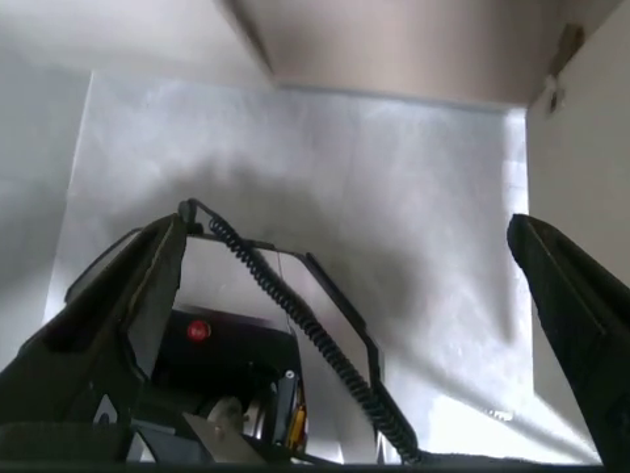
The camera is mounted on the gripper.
Ranking the spot at pixel (130,20) and the spot at pixel (7,79) by depth, the farther comes out as the spot at pixel (7,79).
Looking at the spot at pixel (515,61) and the spot at pixel (505,133), the one further back is the spot at pixel (505,133).
In the real scene, the spot at pixel (505,133) and the spot at pixel (130,20) are separated by 61.1 cm, point to point.
